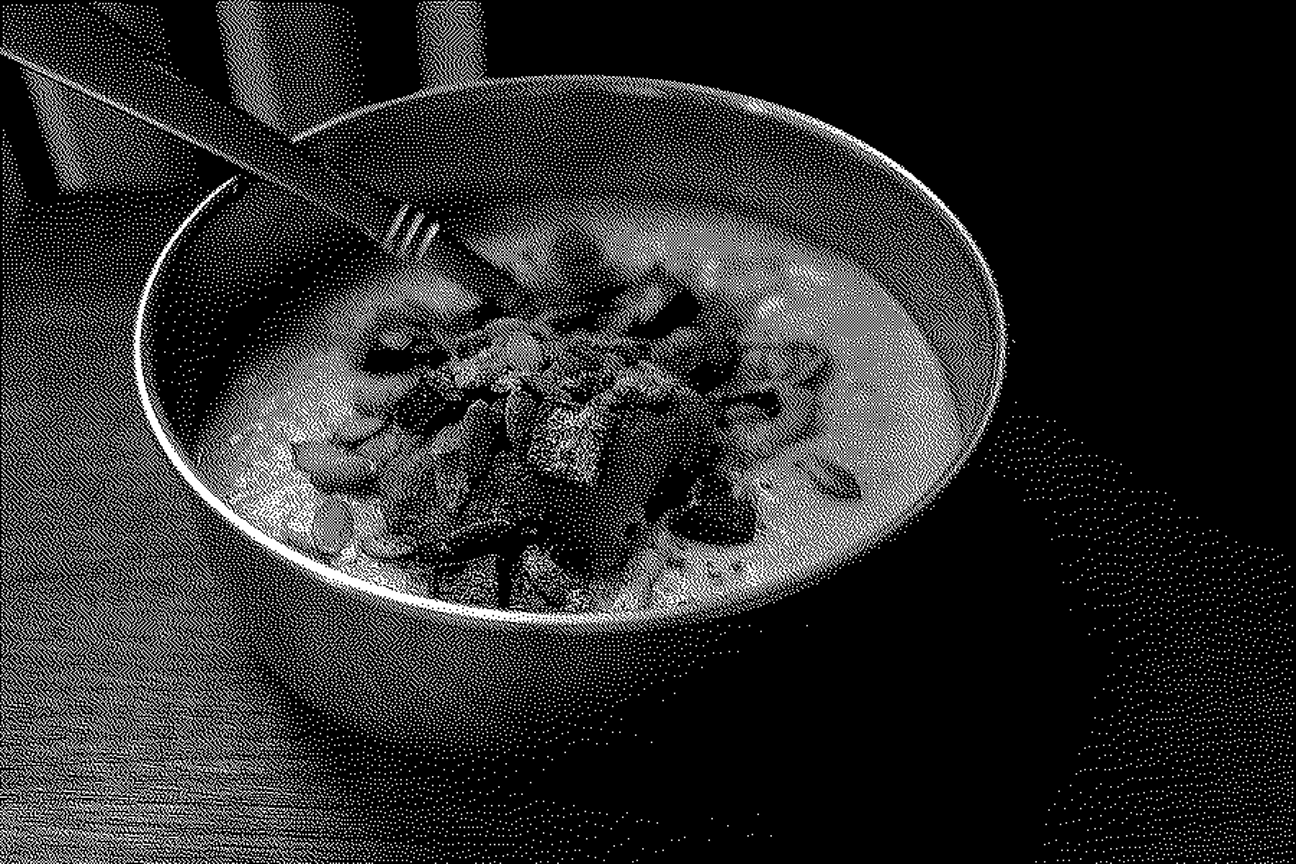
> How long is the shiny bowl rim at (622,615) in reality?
14 cm.
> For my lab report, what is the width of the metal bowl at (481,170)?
15 cm.
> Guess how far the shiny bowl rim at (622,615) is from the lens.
32 cm.
